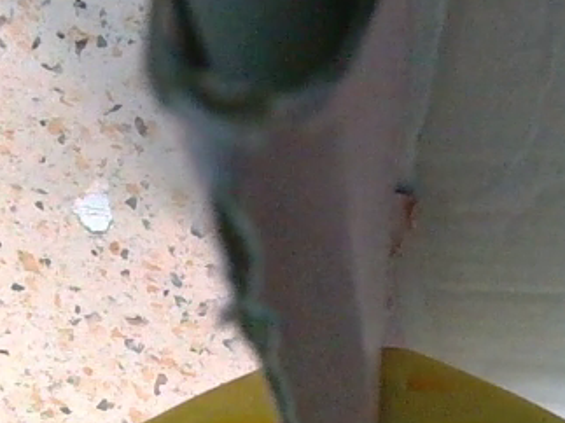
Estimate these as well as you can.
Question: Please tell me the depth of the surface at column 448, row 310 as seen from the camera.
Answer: Its depth is about 12.5 centimeters.

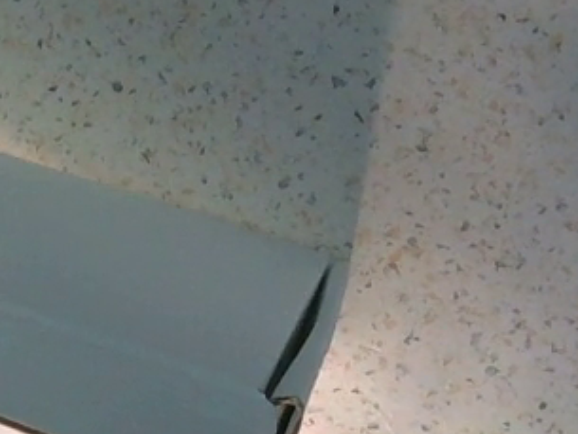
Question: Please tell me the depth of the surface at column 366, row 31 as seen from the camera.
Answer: Its depth is about 22.2 centimeters.

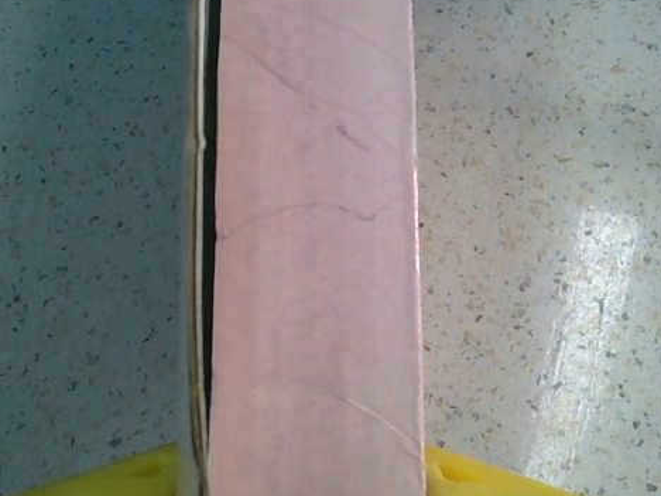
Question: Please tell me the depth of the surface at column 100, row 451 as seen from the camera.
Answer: Its depth is about 19.1 centimeters.

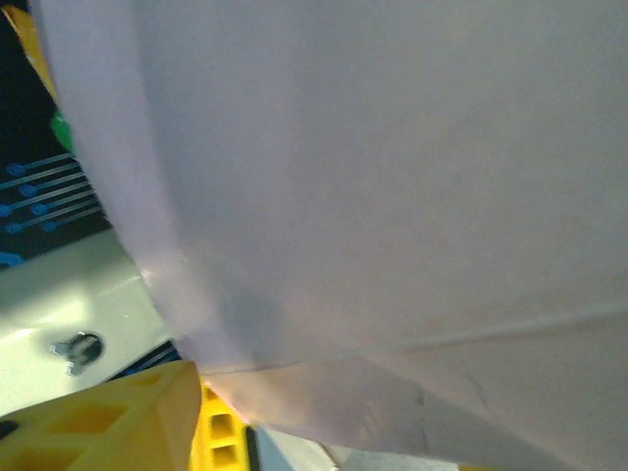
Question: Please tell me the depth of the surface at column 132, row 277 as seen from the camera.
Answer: Its depth is about 39.3 centimeters.

